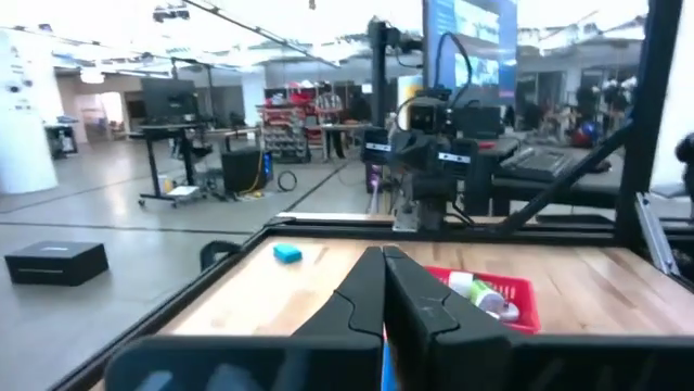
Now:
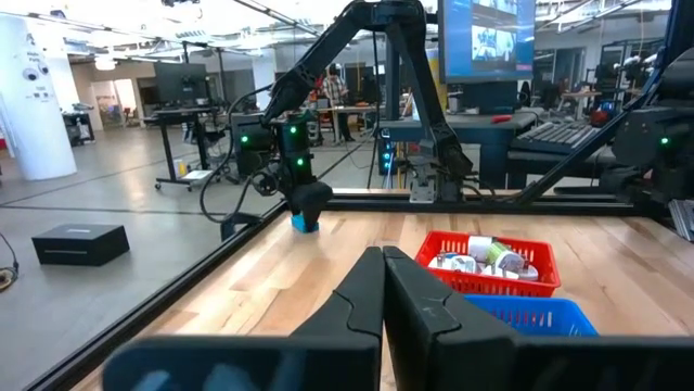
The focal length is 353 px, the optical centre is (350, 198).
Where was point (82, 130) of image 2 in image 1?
[65, 143]
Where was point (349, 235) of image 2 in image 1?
[332, 264]
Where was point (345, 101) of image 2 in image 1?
[333, 119]
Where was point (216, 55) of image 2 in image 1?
[205, 72]
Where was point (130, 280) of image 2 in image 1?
[110, 300]
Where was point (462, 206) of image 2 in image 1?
[445, 235]
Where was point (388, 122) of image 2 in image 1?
[374, 144]
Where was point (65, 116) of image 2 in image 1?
[48, 129]
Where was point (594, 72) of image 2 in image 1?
[575, 94]
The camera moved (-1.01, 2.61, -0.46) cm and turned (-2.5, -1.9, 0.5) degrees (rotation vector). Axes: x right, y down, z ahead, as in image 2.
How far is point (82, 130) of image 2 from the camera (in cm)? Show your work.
In image 1: (65, 143)
Lens distortion: small
Corrected for the turn = (65, 143) rotated by (2.5, 1.9, -0.5) degrees = (81, 131)
Shift in x = 81 - 82 = -1 px, too small to triangulate
Depth: about 506.9 cm
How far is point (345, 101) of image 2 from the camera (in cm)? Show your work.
In image 1: (333, 119)
Lens distortion: small
Corrected for the turn = (333, 119) rotated by (2.5, 1.9, -0.5) degrees = (344, 103)
Shift in y = 103 - 101 = 2 px, too small to triangulate
Depth: about 488.9 cm
